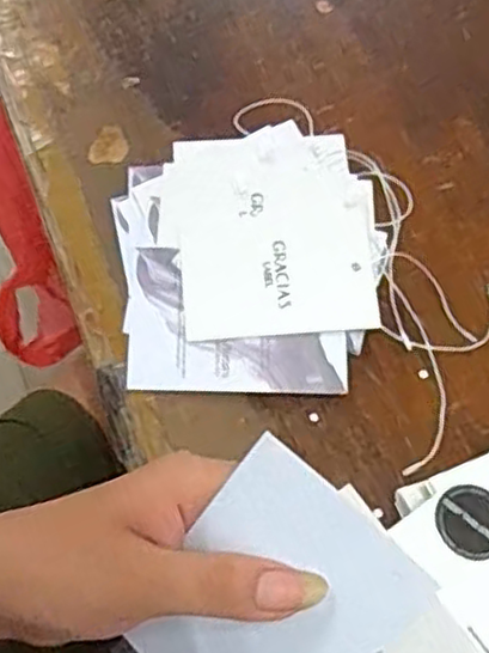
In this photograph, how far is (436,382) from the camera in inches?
15.11

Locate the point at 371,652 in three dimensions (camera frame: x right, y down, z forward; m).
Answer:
(0.039, 0.102, 0.259)

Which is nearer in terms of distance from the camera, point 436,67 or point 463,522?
point 463,522

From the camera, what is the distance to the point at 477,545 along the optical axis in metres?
0.327

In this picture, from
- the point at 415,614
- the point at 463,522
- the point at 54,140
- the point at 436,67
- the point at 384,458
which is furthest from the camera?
the point at 436,67

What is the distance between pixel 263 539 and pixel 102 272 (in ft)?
0.565

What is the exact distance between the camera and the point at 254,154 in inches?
16.07

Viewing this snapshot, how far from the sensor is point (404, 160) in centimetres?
43.8

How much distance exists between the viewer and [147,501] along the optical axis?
27.8cm

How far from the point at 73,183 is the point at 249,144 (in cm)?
9.3

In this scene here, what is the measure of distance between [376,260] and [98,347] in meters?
0.142

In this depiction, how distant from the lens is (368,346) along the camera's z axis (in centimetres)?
38.4

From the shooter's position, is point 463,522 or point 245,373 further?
point 245,373

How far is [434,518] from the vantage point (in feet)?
1.084

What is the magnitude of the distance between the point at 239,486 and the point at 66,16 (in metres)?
0.316

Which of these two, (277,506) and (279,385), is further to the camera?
(279,385)

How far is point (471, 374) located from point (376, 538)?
0.148 metres

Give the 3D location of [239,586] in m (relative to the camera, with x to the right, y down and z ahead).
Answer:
(-0.002, 0.083, 0.262)

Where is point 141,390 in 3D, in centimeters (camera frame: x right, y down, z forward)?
(-4.7, 2.9, 36.8)

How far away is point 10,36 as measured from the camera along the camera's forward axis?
449 millimetres

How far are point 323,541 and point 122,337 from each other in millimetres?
154

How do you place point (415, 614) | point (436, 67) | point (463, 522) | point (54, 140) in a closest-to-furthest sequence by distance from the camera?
point (415, 614), point (463, 522), point (54, 140), point (436, 67)

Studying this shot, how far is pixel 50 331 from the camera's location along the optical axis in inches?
36.14
